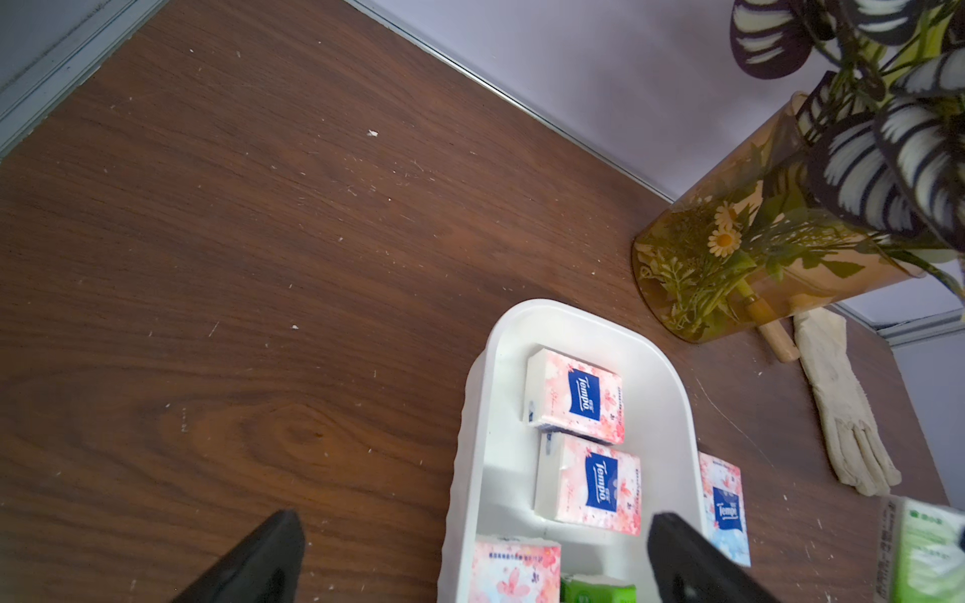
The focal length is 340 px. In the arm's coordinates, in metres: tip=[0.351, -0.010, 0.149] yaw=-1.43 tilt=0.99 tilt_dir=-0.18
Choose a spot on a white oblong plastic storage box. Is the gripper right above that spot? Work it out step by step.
White oblong plastic storage box: at (497, 453)
Where the gripper would land: (388, 510)
Gap right in the image ≈ 0.071 m
Gap up in the image ≈ 0.032 m
Image right, in the arm's axes = (cos(yaw), sin(yaw)) = (cos(-1.43), sin(-1.43)) = (0.140, -0.990)
Image up, in the arm's axes = (-sin(yaw), cos(yaw)) = (0.990, 0.140)
Move = gap right × image right + gap up × image up = 0.071 × (0.140, -0.990) + 0.032 × (0.990, 0.140) = (0.042, -0.066) m
Goal = tip + move = (0.351, -0.010) + (0.042, -0.066) = (0.393, -0.076) m
Length of the move = √(0.042² + (-0.066)²) = 0.078 m
Lined up (within 0.02 m)? 0.078 ≥ 0.02, so no
